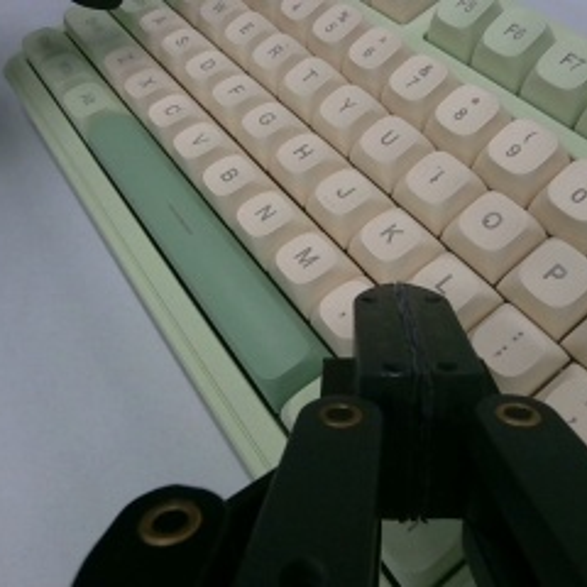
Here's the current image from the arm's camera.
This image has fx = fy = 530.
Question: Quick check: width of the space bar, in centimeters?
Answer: 1.6cm

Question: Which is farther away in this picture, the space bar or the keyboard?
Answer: the keyboard

